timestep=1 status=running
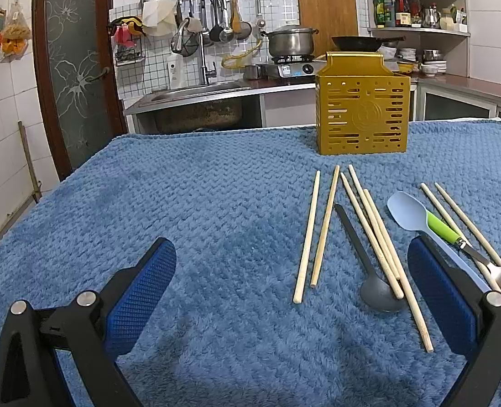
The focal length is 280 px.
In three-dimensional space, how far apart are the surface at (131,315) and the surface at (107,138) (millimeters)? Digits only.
1946
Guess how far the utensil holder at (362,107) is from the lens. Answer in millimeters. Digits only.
396
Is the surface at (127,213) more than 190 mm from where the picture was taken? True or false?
true
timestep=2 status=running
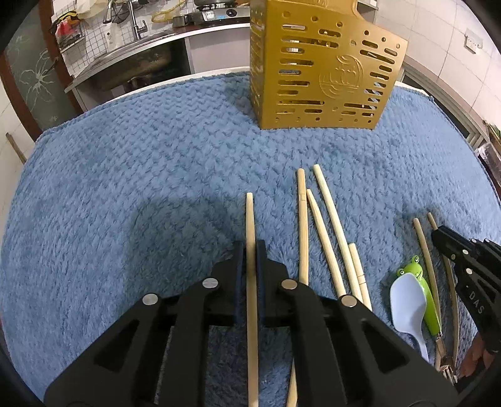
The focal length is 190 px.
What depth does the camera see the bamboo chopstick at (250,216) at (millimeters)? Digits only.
135
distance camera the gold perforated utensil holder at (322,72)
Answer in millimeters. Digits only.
136
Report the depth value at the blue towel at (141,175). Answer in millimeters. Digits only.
159
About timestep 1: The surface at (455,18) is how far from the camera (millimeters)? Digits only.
1171
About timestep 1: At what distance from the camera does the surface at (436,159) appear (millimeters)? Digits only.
379
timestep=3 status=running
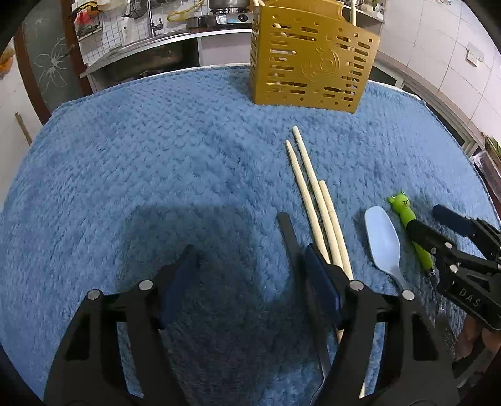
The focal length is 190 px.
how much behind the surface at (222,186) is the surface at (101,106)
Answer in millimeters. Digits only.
89
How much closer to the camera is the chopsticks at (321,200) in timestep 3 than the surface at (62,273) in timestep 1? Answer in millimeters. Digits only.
106
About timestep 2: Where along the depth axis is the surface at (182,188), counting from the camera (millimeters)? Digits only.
152
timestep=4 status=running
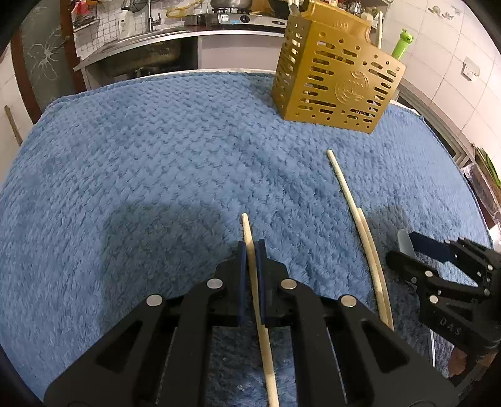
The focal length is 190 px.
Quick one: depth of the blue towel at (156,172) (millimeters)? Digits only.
155
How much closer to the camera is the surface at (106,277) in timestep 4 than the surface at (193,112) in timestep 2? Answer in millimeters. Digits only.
105
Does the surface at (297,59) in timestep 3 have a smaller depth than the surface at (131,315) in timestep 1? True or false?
false
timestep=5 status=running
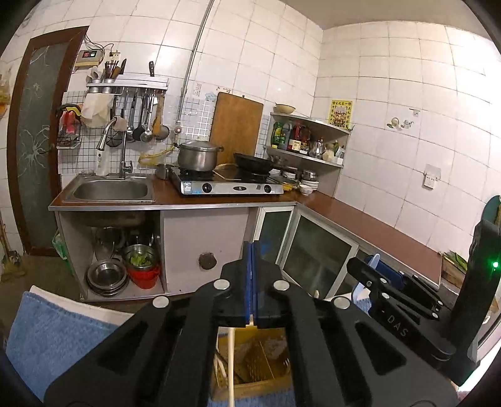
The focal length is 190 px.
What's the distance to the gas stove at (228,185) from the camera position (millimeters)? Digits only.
1109
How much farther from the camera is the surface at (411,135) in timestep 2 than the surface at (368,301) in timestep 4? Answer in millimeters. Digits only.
89
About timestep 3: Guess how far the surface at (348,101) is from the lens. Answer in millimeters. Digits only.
221
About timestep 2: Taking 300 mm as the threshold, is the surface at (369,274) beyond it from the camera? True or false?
false
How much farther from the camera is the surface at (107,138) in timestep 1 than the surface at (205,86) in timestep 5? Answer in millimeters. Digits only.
455
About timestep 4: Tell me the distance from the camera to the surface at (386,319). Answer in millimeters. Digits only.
101
